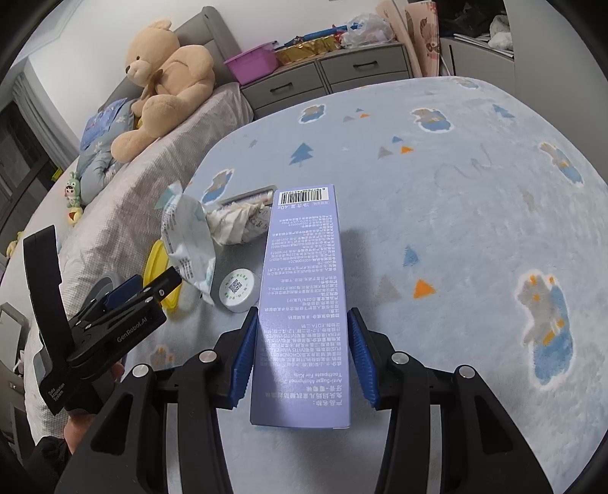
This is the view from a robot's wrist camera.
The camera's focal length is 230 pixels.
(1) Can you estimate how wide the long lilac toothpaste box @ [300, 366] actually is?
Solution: About 0.043 metres.
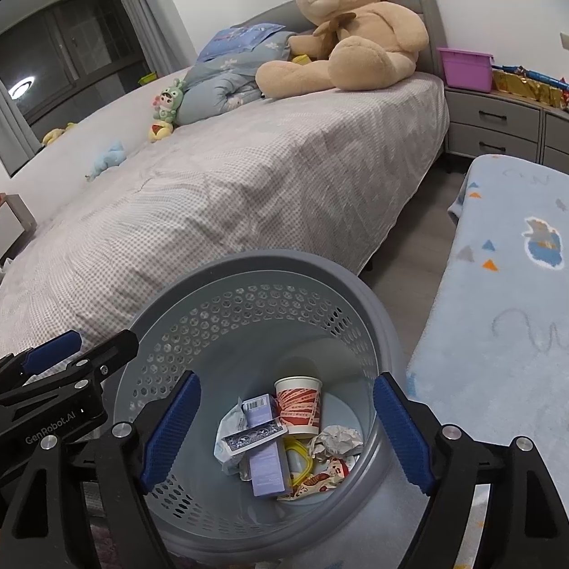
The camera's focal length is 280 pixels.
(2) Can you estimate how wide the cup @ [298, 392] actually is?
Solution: About 0.059 metres.
